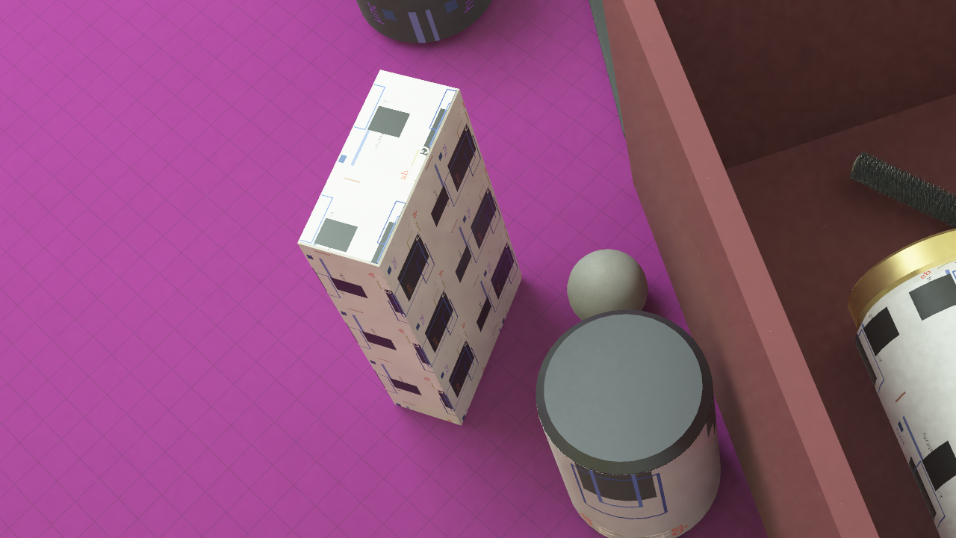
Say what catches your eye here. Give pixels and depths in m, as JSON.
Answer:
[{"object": "box", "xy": [415, 246], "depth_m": 0.632}, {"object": "can", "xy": [632, 424], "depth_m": 0.626}]

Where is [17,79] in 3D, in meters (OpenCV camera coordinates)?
(-0.274, -0.112, 0.906)

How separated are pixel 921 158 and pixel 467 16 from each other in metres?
0.258

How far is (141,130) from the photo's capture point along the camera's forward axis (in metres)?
0.873

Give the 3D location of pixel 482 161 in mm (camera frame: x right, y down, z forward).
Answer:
(2, -48, 682)

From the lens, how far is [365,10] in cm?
85.7

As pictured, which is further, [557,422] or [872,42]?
[872,42]

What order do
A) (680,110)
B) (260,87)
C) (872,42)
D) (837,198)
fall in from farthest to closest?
(260,87) > (837,198) > (872,42) > (680,110)

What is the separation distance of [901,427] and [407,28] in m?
0.354

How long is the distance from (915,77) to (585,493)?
0.912 feet

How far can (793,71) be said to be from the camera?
0.729m

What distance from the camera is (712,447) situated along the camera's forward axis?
0.661 meters

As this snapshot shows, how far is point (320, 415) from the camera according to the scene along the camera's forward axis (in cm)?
77.4

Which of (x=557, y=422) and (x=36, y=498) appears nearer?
(x=557, y=422)

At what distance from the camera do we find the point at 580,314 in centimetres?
74.8

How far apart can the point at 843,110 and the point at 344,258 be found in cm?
30.1

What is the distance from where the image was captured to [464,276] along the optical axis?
70.2 cm

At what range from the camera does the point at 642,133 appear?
67.4 cm
